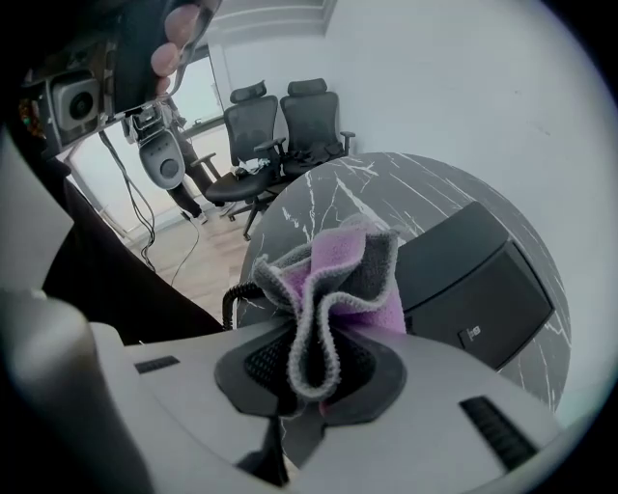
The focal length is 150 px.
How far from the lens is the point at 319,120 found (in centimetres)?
106.6

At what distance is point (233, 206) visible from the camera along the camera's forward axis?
4.544 ft

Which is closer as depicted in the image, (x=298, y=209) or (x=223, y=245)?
(x=298, y=209)

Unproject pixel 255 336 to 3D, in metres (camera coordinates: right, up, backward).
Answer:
(-0.031, -0.049, -0.069)

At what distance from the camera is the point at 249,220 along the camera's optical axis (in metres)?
1.209

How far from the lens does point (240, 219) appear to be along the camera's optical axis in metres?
1.388

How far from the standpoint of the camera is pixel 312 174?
344 millimetres

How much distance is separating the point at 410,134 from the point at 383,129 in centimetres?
22.5

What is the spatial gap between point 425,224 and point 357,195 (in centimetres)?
13.4

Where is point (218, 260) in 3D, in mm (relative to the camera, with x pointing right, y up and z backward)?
(-791, -123, -1115)

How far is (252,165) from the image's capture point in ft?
3.454

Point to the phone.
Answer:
[143, 53]

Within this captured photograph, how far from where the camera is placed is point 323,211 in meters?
0.247

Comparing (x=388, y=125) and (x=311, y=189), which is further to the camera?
(x=388, y=125)

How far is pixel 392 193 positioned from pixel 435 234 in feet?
0.678

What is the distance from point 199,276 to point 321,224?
1.283 m

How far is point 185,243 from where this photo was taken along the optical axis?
128.9cm
